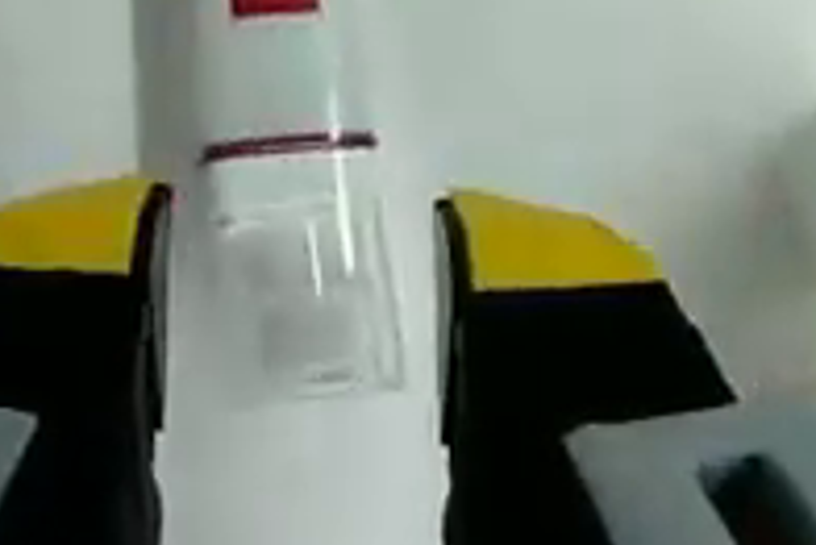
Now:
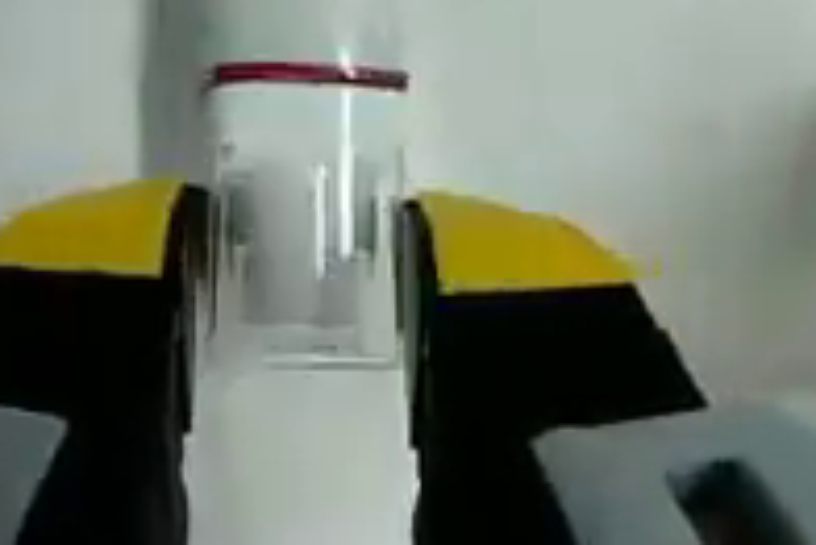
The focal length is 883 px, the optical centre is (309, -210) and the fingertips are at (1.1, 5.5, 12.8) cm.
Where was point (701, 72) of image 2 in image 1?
[654, 119]
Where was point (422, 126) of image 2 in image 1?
[395, 178]
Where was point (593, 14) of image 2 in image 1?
[553, 67]
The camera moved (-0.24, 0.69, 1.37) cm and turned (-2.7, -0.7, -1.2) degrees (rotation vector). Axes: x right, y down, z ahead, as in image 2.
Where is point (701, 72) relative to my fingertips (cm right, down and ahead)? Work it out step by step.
Match in image 1: (654, 119)
Lens distortion: too large to triangulate
Estimated depth ~ 14.5 cm
Right of the camera ~ 7.2 cm
Down from the camera ~ 5.2 cm
From the fingertips = (right, down, depth) - fingertips = (7.2, 5.2, 14.5) - (1.1, 5.5, 12.8) = (6.1, -0.3, 1.7) cm
Between the fingers? no
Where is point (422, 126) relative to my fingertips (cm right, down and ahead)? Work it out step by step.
Match in image 1: (395, 178)
Lens distortion: large, but it has little effect on this depth
With the camera's turn undone = (395, 178) rotated by (2.7, 0.7, 1.2) degrees = (397, 132)
Disparity in x = 397 - 422 = -25 px
Pixels from centre = 397 - 309 = 88 px
Depth = (focal length * move right - pixels from centre * move ahead) / disparity = (883 * (-0.24) - 88 * 1.37) / (-25) = (-211.92 - 120.56) / (-25) = -332.48 / (-25) = 13.3 cm
Right of the camera ~ 1.8 cm
Down from the camera ~ 5.4 cm
From the fingertips = (right, down, depth) - fingertips = (1.8, 5.4, 13.3) - (1.1, 5.5, 12.8) = (0.7, -0.1, 0.5) cm
Between the fingers? maybe
